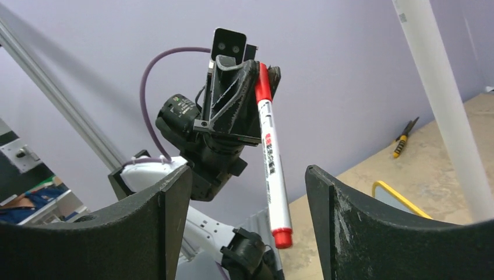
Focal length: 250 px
tool tip to the board @ column 401, row 199 along axis (m)	0.065
the board @ column 401, row 199 lateral side	right
